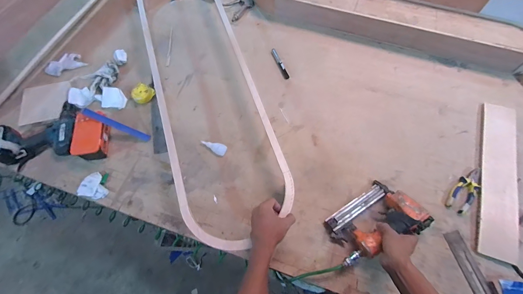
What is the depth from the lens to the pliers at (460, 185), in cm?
78.6
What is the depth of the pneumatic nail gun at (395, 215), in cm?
70.9
